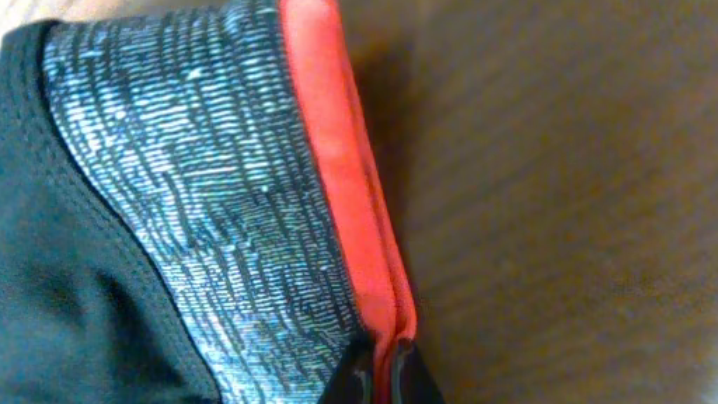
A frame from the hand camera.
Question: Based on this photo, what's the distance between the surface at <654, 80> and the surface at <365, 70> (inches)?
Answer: roughly 2.1 in

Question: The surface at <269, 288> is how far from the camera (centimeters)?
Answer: Approximately 8.9 cm.

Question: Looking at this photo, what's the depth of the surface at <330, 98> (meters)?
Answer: Roughly 0.079 m from the viewpoint.

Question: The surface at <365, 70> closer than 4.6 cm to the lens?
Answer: No.

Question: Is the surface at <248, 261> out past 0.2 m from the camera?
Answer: No.

